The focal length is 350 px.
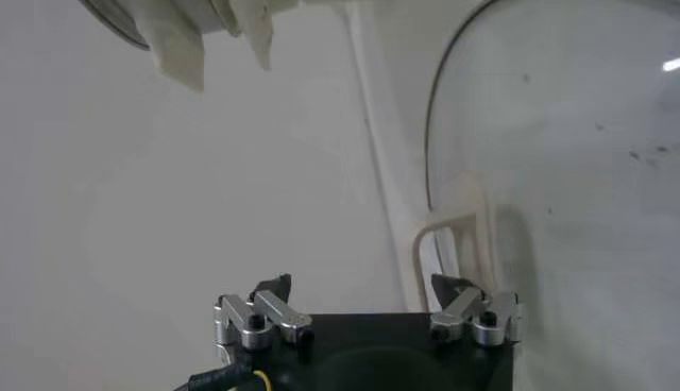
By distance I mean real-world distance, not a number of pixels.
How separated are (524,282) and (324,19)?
521 mm

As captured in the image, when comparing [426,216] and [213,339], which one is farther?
[213,339]

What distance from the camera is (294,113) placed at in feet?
1.90

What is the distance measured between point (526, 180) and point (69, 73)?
0.64 metres

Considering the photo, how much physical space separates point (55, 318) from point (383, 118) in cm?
58.0

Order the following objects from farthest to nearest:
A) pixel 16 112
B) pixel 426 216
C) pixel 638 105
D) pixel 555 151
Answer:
pixel 16 112
pixel 426 216
pixel 555 151
pixel 638 105

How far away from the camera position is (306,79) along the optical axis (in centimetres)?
57.9

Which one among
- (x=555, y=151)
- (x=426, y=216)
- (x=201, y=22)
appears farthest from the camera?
(x=426, y=216)

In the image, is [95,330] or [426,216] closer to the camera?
[426,216]

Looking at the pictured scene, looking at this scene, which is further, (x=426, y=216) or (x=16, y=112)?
(x=16, y=112)

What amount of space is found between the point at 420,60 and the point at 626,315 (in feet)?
0.77

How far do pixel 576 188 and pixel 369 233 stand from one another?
1.482ft

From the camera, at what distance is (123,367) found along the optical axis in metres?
0.54

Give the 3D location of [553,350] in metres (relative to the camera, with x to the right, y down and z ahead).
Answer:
(0.124, 0.089, 0.202)

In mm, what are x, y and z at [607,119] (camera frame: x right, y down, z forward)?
(103, -30, 134)

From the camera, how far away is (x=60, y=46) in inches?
20.68

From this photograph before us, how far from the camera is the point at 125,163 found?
54.2cm

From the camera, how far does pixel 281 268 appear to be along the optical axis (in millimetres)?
578

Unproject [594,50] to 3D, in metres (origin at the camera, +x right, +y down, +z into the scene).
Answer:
(0.097, -0.056, 0.132)

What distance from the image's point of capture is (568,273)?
0.574 ft

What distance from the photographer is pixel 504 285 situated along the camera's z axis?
0.26 m

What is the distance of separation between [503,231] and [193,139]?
48.7cm

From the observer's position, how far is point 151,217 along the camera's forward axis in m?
0.55
